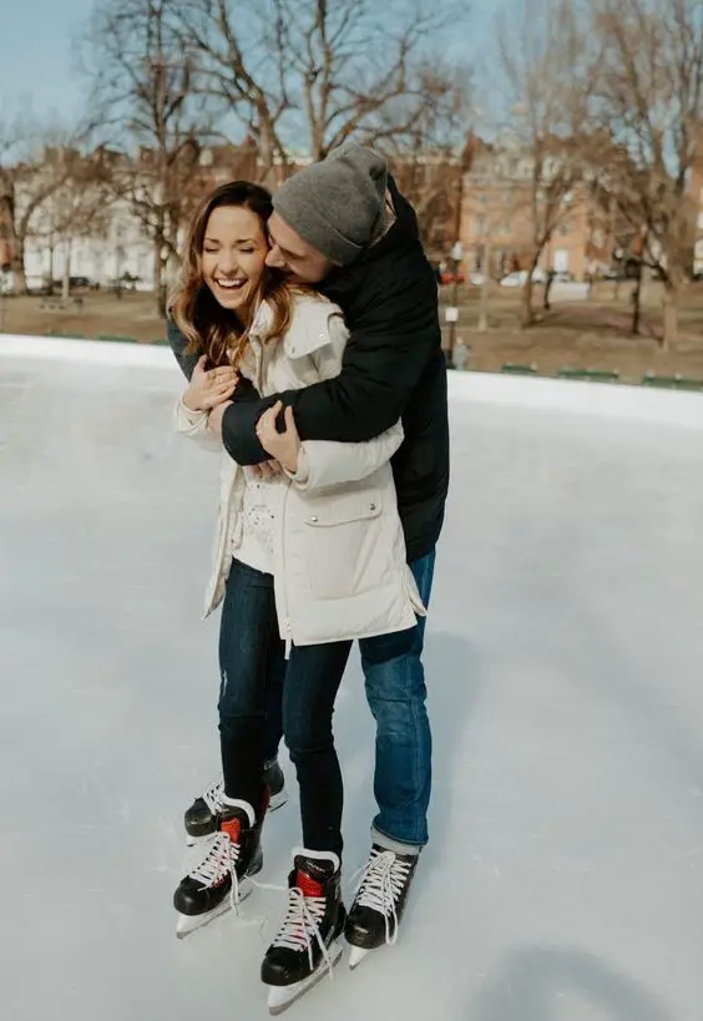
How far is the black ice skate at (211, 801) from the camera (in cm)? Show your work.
Endpoints: (183, 823), (284, 779)
Real size ≈ 19.2 cm
Size in the image = sqrt((284 - 183)^2 + (823 - 779)^2) = 110 px
Focal length ≈ 990 px
Depth = focal length * real size / size in the image = 990 * 19.2 / 110 = 172.8 cm
